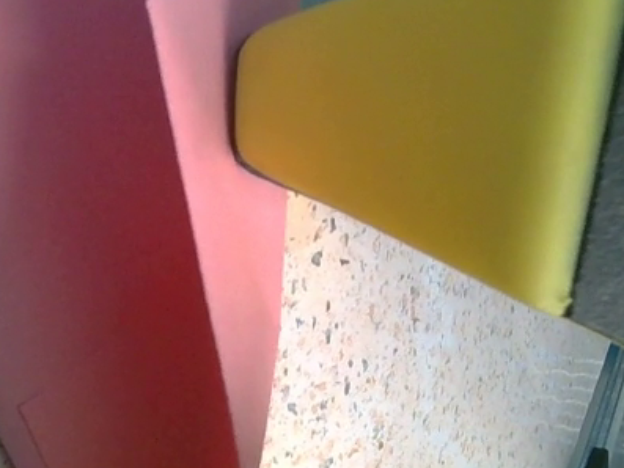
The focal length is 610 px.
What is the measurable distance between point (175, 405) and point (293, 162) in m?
0.041

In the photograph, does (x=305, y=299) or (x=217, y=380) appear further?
(x=305, y=299)

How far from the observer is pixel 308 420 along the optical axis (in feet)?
0.436

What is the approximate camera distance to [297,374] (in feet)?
0.424

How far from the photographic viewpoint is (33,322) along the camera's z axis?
0.073 m

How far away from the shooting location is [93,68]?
7.8cm

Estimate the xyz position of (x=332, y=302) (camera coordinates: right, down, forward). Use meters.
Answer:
(0.005, 0.016, 0.141)

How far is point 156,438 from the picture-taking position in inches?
3.34

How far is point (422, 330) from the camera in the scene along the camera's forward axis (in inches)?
7.30

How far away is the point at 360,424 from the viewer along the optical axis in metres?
0.153

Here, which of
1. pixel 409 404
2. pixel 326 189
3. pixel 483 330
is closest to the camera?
pixel 326 189

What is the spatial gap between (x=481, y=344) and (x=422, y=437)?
0.060 meters

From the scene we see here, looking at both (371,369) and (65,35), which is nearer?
(65,35)

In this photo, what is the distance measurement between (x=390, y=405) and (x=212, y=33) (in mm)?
119

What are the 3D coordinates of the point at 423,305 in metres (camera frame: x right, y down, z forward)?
(0.033, 0.022, 0.186)

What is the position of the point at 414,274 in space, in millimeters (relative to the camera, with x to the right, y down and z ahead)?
(29, 12, 180)

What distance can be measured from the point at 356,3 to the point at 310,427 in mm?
96

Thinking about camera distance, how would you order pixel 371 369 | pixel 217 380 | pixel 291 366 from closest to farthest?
1. pixel 217 380
2. pixel 291 366
3. pixel 371 369

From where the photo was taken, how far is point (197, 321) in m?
0.087

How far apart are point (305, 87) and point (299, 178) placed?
1.0 cm

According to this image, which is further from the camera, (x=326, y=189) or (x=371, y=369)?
(x=371, y=369)

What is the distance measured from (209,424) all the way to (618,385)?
58.3 cm

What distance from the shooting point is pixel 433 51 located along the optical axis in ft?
0.195
